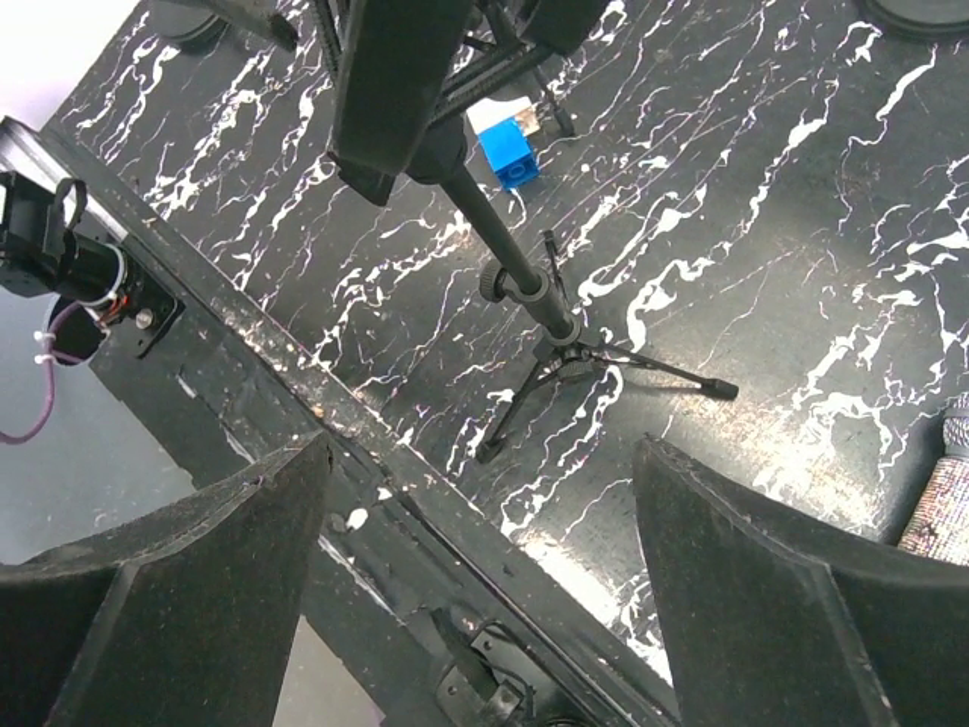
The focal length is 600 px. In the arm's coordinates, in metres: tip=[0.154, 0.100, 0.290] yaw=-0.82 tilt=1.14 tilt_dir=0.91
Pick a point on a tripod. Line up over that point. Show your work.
Tripod: pixel (570, 355)
Where the gripper would land: (613, 496)
Error right in the picture ≈ -0.018 m
Error up in the picture ≈ 0.088 m
Picture right, in the arm's axes = (cos(yaw), sin(yaw)) = (cos(-0.82), sin(-0.82)) = (0.682, -0.731)
Picture up, in the arm's axes = (-sin(yaw), cos(yaw)) = (0.731, 0.682)
Move = error right · picture right + error up · picture up = -0.018 · (0.682, -0.731) + 0.088 · (0.731, 0.682) = (0.052, 0.073) m
Target = tip + move = (0.154, 0.100) + (0.052, 0.073) = (0.206, 0.173) m
Length of the move = √(0.052² + 0.073²) = 0.090 m
Lined up before the move (within 0.02 m)? 0.090 ≥ 0.02, so no
